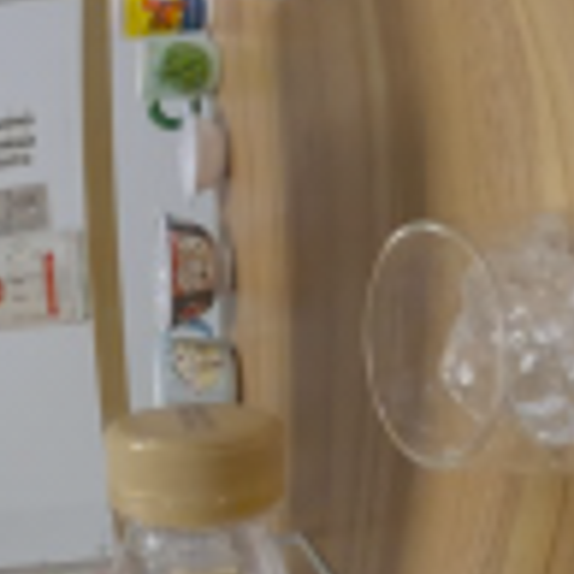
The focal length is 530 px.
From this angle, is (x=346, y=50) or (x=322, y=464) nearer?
(x=346, y=50)

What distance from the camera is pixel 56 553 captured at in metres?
1.53

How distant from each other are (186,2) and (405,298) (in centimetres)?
60.3

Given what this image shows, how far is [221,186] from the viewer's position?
654mm

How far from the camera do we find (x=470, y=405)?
0.502ft

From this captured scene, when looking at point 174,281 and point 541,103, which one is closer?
point 541,103

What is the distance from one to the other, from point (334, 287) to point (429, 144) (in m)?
0.14

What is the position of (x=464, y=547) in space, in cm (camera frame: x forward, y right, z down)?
(21.7, 9.1, 11.8)

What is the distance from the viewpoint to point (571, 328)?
0.11 metres

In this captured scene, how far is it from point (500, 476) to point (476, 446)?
10.8cm

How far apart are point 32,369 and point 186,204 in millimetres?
891

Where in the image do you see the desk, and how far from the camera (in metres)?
(535, 68), 0.170 metres

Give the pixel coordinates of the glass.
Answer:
(523, 346)

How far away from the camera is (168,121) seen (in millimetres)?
641

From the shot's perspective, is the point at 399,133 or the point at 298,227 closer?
the point at 399,133

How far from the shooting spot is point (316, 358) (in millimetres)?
396

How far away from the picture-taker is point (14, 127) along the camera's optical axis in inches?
69.05

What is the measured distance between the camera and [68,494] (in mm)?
1890

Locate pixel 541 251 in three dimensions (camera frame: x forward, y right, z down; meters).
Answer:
(0.115, 0.062, -0.012)
